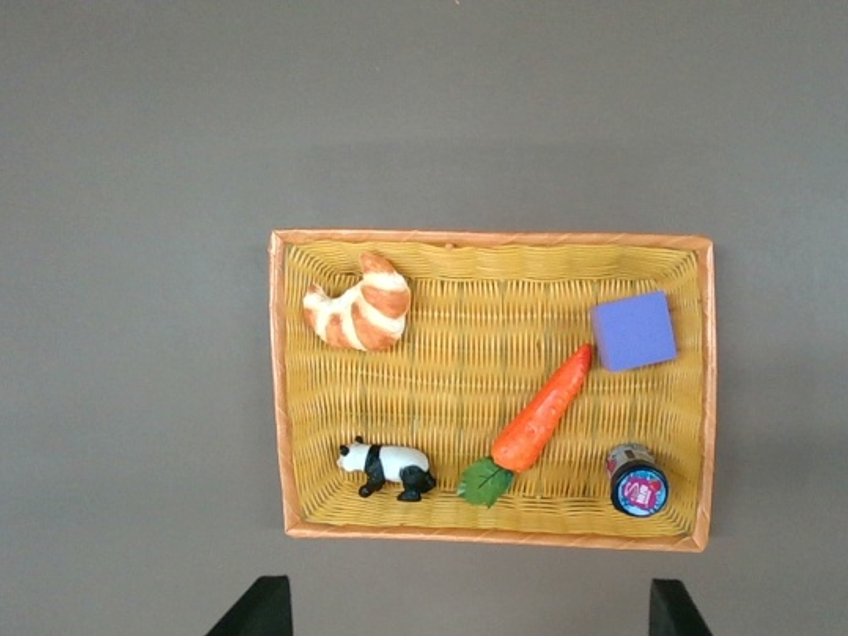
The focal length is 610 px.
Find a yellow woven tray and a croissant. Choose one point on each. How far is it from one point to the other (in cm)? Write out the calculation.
Yellow woven tray: pixel (501, 299), depth ≈ 59.9 cm
Croissant: pixel (365, 318), depth ≈ 56.0 cm
Difference across the image ≈ 12.6 cm
Depth difference = 59.9 - 56.0 = 3.9 cm
Distance = √(difference across the image² + depth difference²) = √(12.6² + 3.9²) = 13.2 cm
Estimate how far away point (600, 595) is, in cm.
62.7
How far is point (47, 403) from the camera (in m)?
0.63
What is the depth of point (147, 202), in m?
0.61
